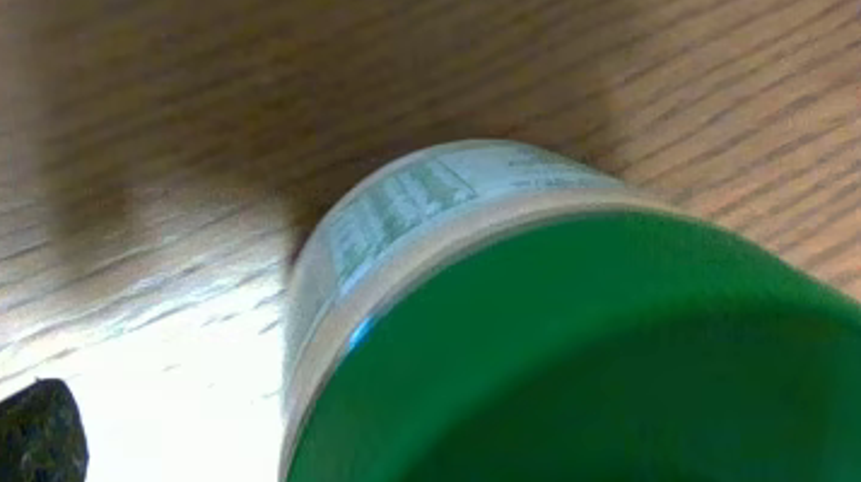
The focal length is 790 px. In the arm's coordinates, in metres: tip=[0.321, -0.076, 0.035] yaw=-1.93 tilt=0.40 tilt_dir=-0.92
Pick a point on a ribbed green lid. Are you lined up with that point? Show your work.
Ribbed green lid: at (623, 415)
Spot straight below the gripper: (408, 328)
Offset right in the picture ≈ 0.006 m
Offset up in the picture ≈ 0.017 m (measured parallel to the ground, though from here the point appears below the landing spot)
Picture right, in the arm's axes = (cos(yaw), sin(yaw)) = (cos(-1.93), sin(-1.93)) = (-0.352, -0.936)
Picture up, in the arm's axes = (-sin(yaw), cos(yaw)) = (0.936, -0.352)
Move = offset right × picture right + offset up × picture up = 0.006 × (-0.352, -0.936) + 0.017 × (0.936, -0.352) = (0.014, -0.012) m
Target = tip + move = (0.321, -0.076) + (0.014, -0.012) = (0.335, -0.088) m
Length of the move = √(0.014² + (-0.012)²) = 0.018 m
Lined up (within 0.02 m)? 0.018 < 0.02, so yes
